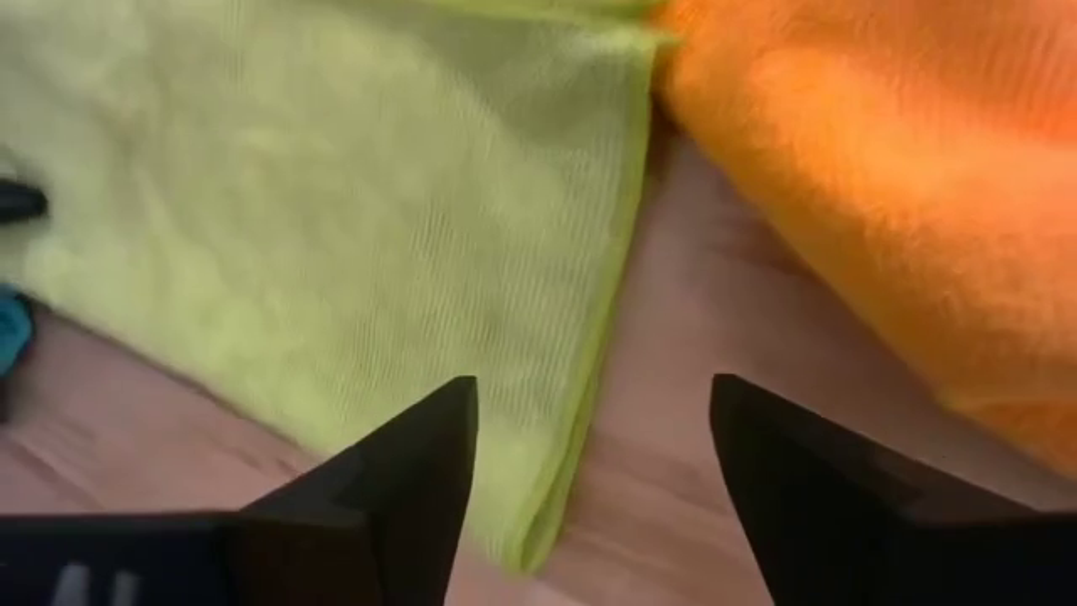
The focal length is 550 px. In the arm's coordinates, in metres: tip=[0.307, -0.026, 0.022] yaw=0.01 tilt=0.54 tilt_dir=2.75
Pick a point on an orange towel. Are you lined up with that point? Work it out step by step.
Orange towel: pixel (880, 110)
Going straight down, the gripper lands at: (653, 361)
Gap right in the picture ≈ 0.045 m
Gap up in the picture ≈ 0.053 m
Picture right, in the arm's axes = (cos(yaw), sin(yaw)) = (cos(0.01), sin(0.01)) = (1.000, 0.010)
Picture up, in the arm's axes = (-sin(yaw), cos(yaw)) = (-0.010, 1.000)
Move = gap right · picture right + gap up · picture up = 0.045 · (1.000, 0.010) + 0.053 · (-0.010, 1.000) = (0.044, 0.053) m
Target = tip + move = (0.307, -0.026) + (0.044, 0.053) = (0.351, 0.027) m
Length of the move = √(0.044² + 0.053²) = 0.069 m
Lined up (within 0.02 m)? 0.069 ≥ 0.02, so no
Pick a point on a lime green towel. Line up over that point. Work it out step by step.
Lime green towel: pixel (339, 170)
Going straight down, the gripper lands at: (653, 361)
Gap right in the picture ≈ -0.102 m
Gap up in the picture ≈ 0.050 m
Picture right, in the arm's axes = (cos(yaw), sin(yaw)) = (cos(0.01), sin(0.01)) = (1.000, 0.010)
Picture up, in the arm's axes = (-sin(yaw), cos(yaw)) = (-0.010, 1.000)
Move = gap right · picture right + gap up · picture up = -0.102 · (1.000, 0.010) + 0.050 · (-0.010, 1.000) = (-0.102, 0.049) m
Target = tip + move = (0.307, -0.026) + (-0.102, 0.049) = (0.205, 0.023) m
Length of the move = √((-0.102)² + 0.049²) = 0.113 m
Lined up already (within 0.02 m)? 0.113 ≥ 0.02, so no
